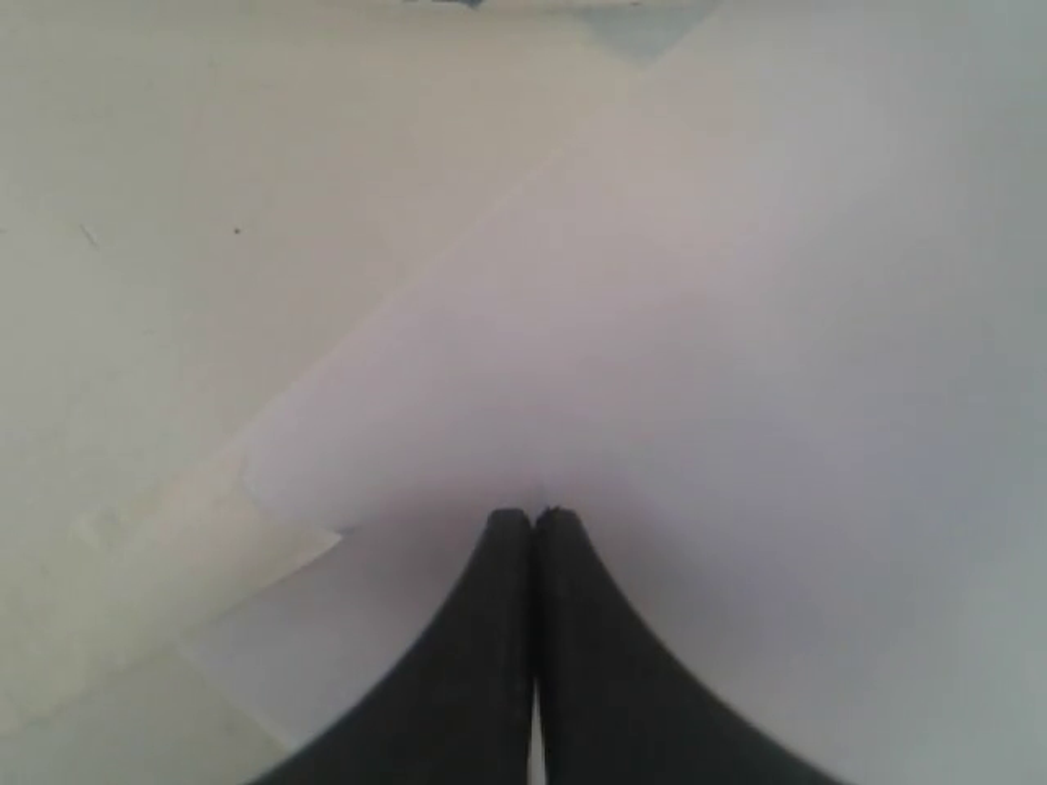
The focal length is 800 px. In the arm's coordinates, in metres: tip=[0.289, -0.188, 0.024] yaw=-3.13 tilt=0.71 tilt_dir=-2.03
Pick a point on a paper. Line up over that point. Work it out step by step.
Paper: pixel (736, 327)
Spot straight below the gripper: (500, 570)
Error right in the picture ≈ 0.050 m
Error up in the picture ≈ 0.047 m
Picture right, in the arm's axes = (cos(yaw), sin(yaw)) = (cos(-3.13), sin(-3.13)) = (-1.000, -0.012)
Picture up, in the arm's axes = (-sin(yaw), cos(yaw)) = (0.012, -1.000)
Move = error right · picture right + error up · picture up = 0.050 · (-1.000, -0.012) + 0.047 · (0.012, -1.000) = (-0.049, -0.048) m
Target = tip + move = (0.289, -0.188) + (-0.049, -0.048) = (0.240, -0.236) m
Distance to move = √((-0.049)² + (-0.048)²) = 0.069 m
Already lined up (within 0.02 m)? 0.069 ≥ 0.02, so no
